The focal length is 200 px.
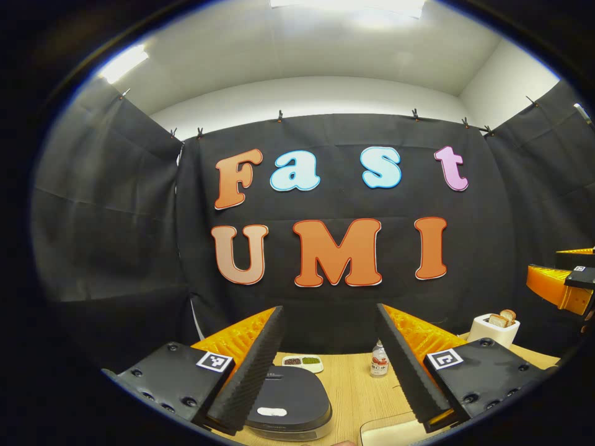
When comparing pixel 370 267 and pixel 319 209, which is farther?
pixel 319 209

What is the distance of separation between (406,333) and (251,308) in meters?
0.951

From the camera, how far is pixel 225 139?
1.050m

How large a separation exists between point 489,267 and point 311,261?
79.9cm

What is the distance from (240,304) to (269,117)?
47.63 inches

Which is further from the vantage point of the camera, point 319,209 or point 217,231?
point 217,231

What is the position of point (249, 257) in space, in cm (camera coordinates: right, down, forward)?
(-23.1, 18.3, 91.3)

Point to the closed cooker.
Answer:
(290, 402)

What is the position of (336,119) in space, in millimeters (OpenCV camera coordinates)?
(185, -607, 880)

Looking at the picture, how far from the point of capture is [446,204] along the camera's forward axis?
645 mm

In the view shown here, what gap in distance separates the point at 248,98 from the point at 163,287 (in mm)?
1453

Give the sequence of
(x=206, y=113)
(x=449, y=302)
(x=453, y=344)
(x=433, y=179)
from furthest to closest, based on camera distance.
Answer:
(x=206, y=113), (x=433, y=179), (x=449, y=302), (x=453, y=344)

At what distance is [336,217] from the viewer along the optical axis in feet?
2.647

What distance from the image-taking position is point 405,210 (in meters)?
0.710

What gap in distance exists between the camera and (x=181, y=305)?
0.869 m

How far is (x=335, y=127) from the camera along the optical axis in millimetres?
876

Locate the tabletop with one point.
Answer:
(355, 384)

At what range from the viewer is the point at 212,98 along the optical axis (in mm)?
1304

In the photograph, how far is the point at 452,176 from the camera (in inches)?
25.41
